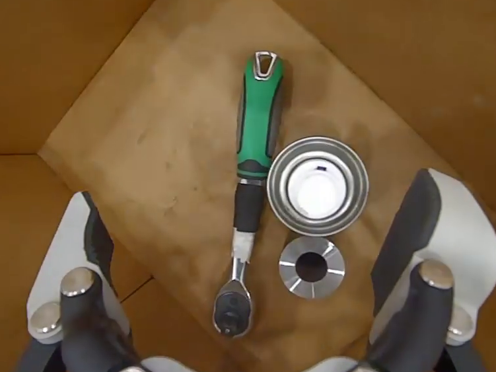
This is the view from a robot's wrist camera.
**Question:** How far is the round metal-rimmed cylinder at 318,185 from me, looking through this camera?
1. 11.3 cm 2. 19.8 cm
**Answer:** 2. 19.8 cm

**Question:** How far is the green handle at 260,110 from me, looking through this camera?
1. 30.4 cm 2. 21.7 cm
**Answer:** 2. 21.7 cm

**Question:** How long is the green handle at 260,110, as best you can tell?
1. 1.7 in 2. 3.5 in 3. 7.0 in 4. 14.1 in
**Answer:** 2. 3.5 in

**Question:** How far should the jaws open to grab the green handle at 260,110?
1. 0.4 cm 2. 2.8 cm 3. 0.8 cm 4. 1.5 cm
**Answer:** 2. 2.8 cm

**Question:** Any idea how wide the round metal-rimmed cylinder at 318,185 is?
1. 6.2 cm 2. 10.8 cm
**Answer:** 1. 6.2 cm

